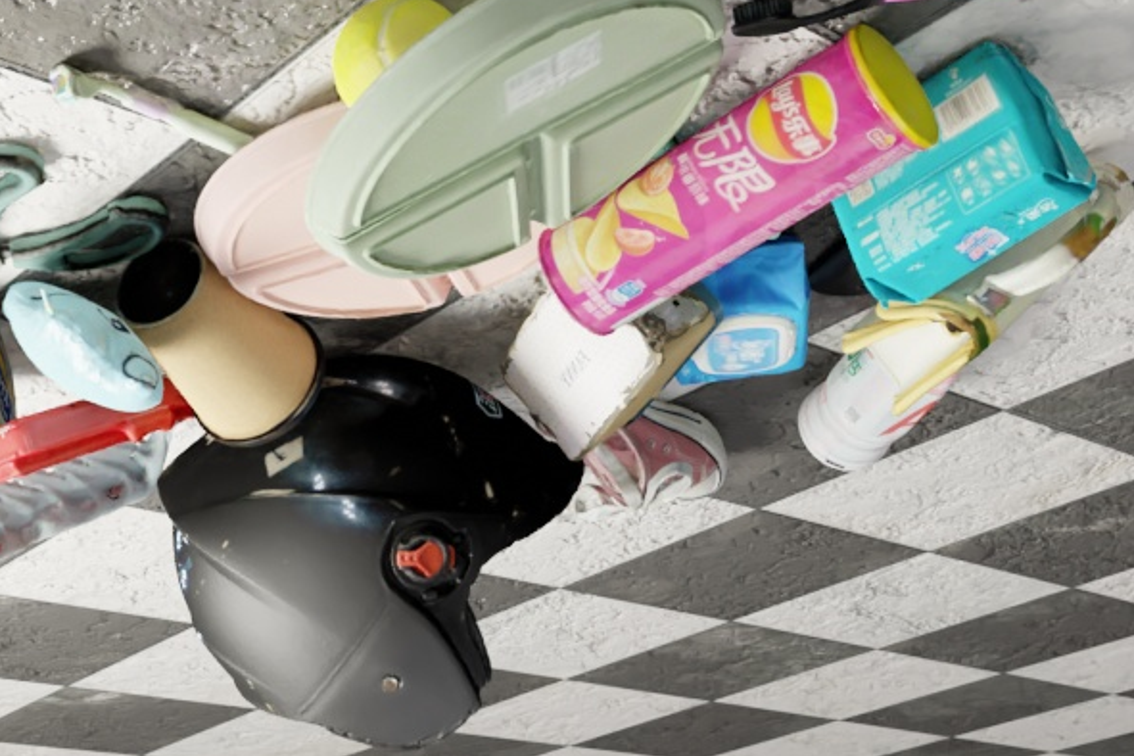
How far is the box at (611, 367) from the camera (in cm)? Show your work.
Edges: (545, 434), (696, 296)
Actual size ≈ 12.7 cm
Apparent size = √((696 − 545)² + (434 − 296)²) = 205 px
Focal length ≈ 1760 px
Depth = focal length × actual size ÷ apparent size = 1760 × 12.7 ÷ 205 = 109.0 cm
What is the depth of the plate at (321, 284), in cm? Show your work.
Edges: (195, 236), (533, 236)
Actual size ≈ 18.8 cm
Apparent size = 533 − 195 = 338 px
Depth = focal length × actual size ÷ apparent size = 1760 × 18.8 ÷ 338 = 97.9 cm
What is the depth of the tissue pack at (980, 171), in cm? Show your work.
Edges: (845, 240), (1058, 109)
Actual size ≈ 13.2 cm
Apparent size = √((1058 − 845)² + (240 − 109)²) = 250 px
Depth = focal length × actual size ÷ apparent size = 1760 × 13.2 ÷ 250 = 92.9 cm
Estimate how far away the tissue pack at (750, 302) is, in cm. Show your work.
Edges: (772, 239), (771, 376)
Actual size ≈ 8.7 cm
Apparent size = √((772 − 771)² + (376 − 239)²) = 137 px
Depth = focal length × actual size ÷ apparent size = 1760 × 8.7 ÷ 137 = 111.8 cm
